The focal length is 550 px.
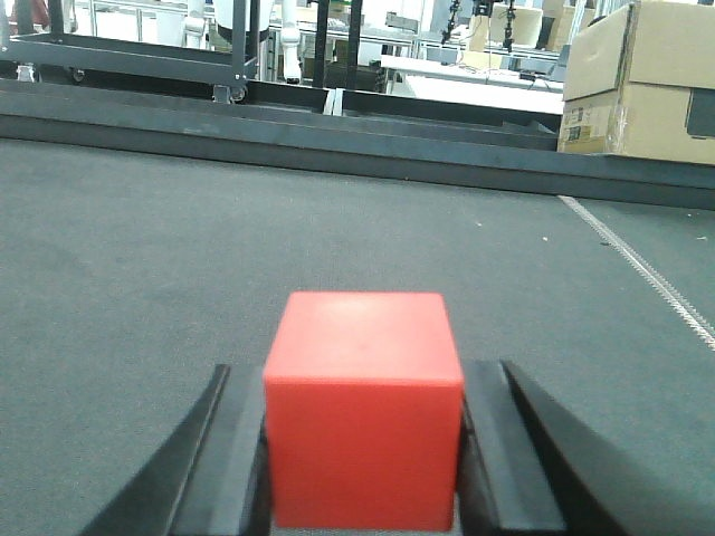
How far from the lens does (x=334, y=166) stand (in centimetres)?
96.7

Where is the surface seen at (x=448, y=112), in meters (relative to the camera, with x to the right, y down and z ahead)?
(0.306, -0.459, 1.842)

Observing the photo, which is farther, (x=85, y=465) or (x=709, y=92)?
(x=709, y=92)

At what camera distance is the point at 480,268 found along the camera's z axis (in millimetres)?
691

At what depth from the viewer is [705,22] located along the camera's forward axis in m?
0.912

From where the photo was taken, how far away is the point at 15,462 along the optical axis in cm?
36.2

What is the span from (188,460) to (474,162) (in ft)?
3.030

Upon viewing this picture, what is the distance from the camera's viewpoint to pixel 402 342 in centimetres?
9.7

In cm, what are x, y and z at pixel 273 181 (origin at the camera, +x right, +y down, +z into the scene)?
(-13.7, -11.2, 90.7)

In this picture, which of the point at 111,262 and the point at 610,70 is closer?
the point at 111,262

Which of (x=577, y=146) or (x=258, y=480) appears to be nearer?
(x=258, y=480)

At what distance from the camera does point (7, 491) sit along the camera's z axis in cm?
34.1

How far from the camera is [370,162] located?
962 mm

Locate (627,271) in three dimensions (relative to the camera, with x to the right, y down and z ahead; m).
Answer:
(0.351, 0.029, 0.721)

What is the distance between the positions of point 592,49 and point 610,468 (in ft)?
3.641

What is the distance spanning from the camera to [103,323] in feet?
1.675

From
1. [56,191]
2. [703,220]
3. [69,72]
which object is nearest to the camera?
[56,191]

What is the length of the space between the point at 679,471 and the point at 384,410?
0.423m

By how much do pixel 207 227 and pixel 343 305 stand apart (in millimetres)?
639

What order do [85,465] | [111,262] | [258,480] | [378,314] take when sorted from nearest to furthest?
1. [258,480]
2. [378,314]
3. [85,465]
4. [111,262]

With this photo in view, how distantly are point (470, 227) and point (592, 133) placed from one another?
0.377 m

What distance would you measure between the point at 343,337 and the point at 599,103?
3.411ft

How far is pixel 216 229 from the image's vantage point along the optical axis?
0.719m
